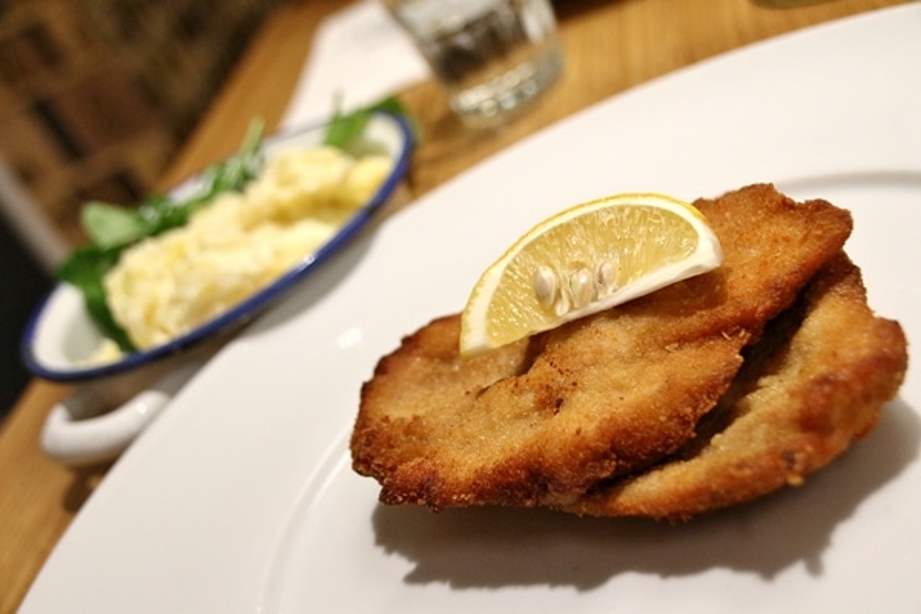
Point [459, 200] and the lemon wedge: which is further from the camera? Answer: Point [459, 200]
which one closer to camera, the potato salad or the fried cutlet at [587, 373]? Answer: The fried cutlet
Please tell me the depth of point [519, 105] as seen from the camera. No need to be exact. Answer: Approx. 52cm
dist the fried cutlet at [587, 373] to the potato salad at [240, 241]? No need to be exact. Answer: Approx. 18cm
